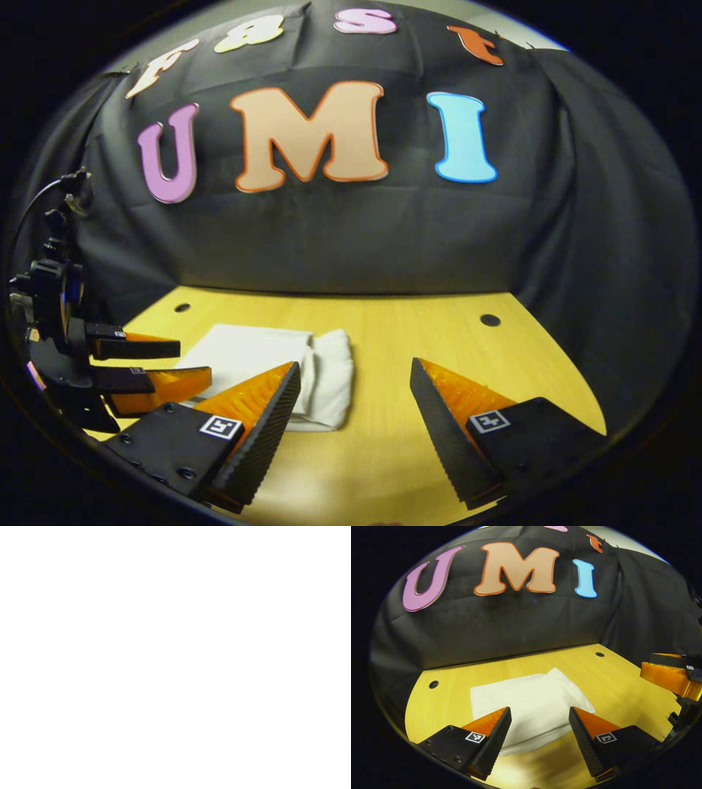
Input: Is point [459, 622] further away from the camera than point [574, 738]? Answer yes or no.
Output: yes
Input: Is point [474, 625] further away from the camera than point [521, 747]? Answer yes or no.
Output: yes
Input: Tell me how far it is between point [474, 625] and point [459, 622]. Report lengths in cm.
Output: 5.2 centimeters
